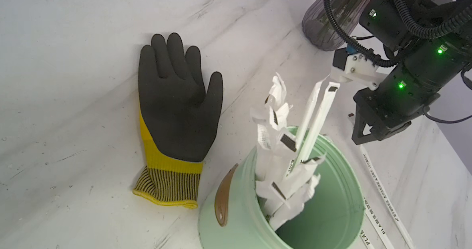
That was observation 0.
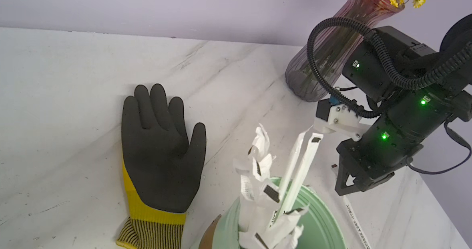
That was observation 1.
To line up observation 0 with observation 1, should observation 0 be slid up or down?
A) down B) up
A) down
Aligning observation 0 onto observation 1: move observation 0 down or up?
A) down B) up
A) down
